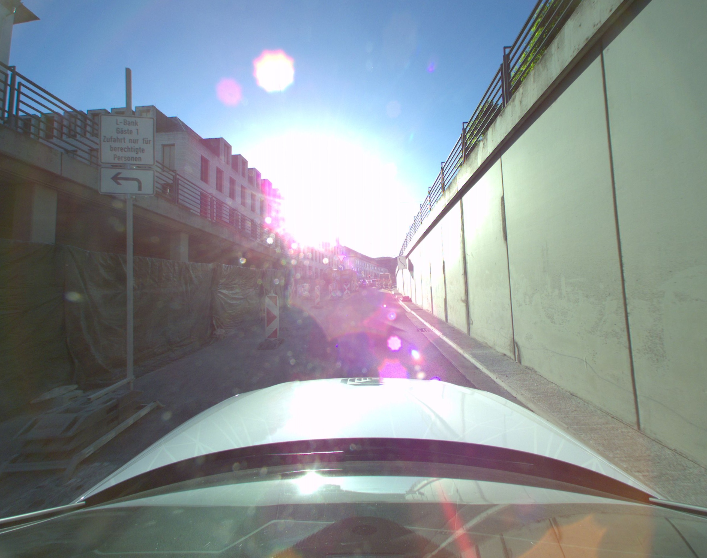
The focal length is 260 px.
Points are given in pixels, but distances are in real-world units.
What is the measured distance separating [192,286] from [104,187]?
3.20 metres

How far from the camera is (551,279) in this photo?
3.48m

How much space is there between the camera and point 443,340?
6421 millimetres

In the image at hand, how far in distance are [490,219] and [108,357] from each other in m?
6.93

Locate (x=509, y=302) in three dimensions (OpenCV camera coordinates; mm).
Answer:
(2607, 421, 4553)

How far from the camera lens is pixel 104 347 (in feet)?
13.2

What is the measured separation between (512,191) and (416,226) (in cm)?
964

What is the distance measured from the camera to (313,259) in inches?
2372

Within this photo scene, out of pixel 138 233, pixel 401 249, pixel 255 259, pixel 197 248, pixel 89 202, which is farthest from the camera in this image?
pixel 401 249

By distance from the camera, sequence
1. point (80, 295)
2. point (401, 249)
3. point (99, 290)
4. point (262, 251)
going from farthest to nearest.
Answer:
point (401, 249)
point (262, 251)
point (99, 290)
point (80, 295)

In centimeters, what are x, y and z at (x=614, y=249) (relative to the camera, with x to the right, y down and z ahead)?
(251, -27, 259)

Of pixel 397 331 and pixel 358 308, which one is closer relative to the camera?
pixel 397 331

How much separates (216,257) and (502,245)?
15.5 meters

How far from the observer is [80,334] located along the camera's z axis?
3613mm

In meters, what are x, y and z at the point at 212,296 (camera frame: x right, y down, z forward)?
(-3.77, 0.48, 6.82)

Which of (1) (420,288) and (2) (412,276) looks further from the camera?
(2) (412,276)

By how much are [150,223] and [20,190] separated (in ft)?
8.35

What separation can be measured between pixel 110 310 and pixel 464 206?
24.0 ft

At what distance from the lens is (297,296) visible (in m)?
22.3

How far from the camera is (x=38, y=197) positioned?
5.21 metres

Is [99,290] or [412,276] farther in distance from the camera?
[412,276]

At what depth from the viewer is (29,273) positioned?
3152mm

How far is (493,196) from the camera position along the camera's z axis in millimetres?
4979
